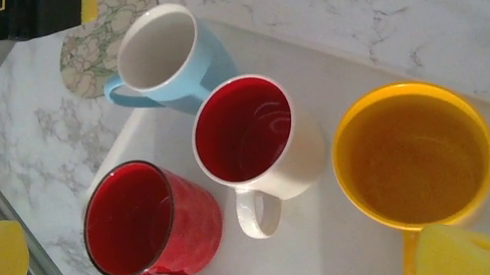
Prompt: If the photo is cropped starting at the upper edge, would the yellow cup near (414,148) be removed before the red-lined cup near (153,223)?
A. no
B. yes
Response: B

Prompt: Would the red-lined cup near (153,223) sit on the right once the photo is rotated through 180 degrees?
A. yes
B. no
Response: A

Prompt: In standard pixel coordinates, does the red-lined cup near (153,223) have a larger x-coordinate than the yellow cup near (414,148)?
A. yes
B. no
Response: B

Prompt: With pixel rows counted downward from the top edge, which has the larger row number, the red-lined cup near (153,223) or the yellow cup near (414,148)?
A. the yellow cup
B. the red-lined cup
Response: B

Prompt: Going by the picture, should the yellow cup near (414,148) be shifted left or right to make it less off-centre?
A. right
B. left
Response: B

